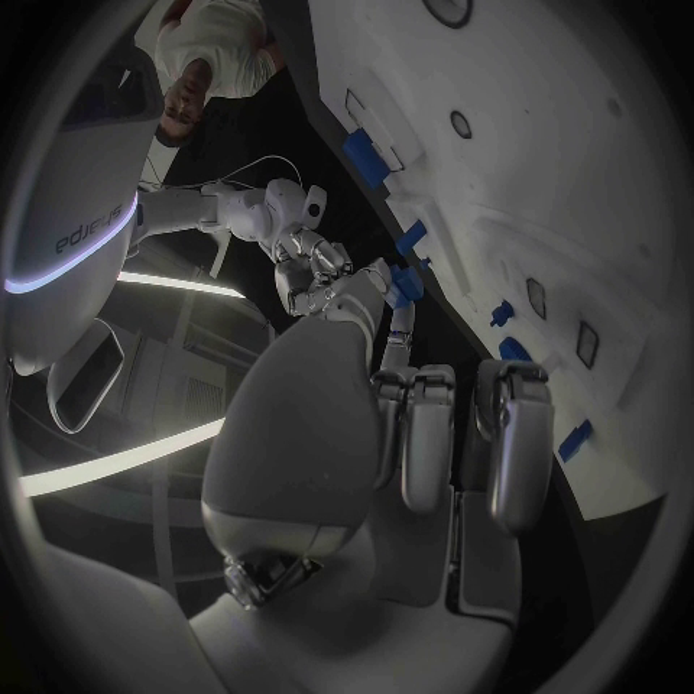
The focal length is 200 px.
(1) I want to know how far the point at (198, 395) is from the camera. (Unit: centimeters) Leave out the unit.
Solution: 187.1
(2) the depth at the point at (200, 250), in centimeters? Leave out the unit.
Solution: 100.1
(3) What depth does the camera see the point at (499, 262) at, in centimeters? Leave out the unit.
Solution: 10.1
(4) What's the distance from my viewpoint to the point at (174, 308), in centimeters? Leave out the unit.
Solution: 168.0
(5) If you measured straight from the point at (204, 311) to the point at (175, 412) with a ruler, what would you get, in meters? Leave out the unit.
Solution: 1.078
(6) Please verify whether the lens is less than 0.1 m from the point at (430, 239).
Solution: Nope
